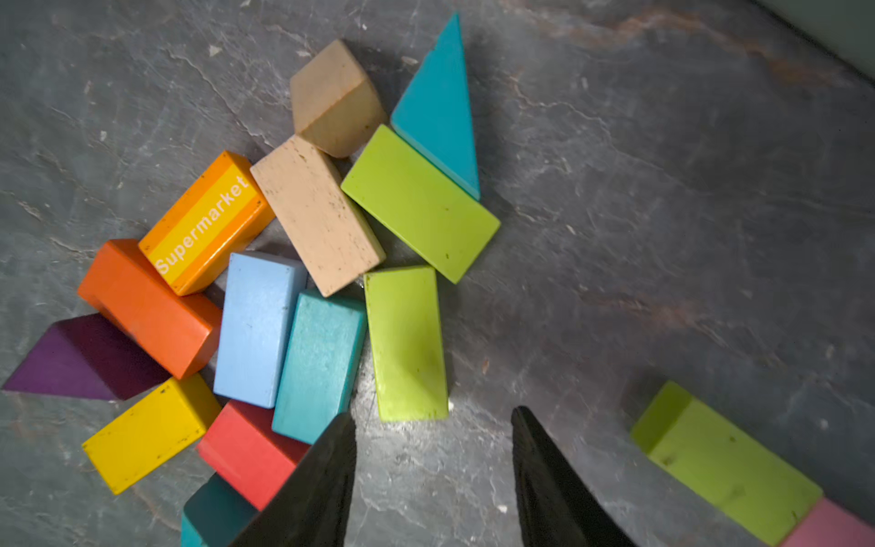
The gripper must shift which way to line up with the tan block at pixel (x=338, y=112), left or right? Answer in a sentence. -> The tan block at pixel (x=338, y=112) is positioned to the gripper's left.
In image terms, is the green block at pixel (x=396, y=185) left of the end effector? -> yes
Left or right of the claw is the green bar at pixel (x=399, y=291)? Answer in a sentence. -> Aligning the TCP with the green bar at pixel (x=399, y=291) requires a shift to the left.
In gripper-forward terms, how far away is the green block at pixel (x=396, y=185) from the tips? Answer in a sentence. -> In the pointing direction, the distance still to close between the jaws and the green block at pixel (x=396, y=185) is 6.0 cm.
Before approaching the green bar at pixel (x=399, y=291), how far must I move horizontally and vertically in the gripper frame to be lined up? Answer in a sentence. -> Aligning the claw with the green bar at pixel (x=399, y=291) in the end effector's frame takes 1.4 cm to the left and 2.3 cm up.
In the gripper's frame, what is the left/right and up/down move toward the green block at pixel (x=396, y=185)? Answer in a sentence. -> To center the green block at pixel (x=396, y=185) on the tool axis, the gripper moves 1.4 cm to the left and 6.0 cm up.
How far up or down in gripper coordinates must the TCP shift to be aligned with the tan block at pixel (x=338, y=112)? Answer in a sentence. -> For the arm to point straight at the tan block at pixel (x=338, y=112), its up/down shift in the gripper's own frame is 8.4 cm up.
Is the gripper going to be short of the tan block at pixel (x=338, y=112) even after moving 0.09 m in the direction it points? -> no
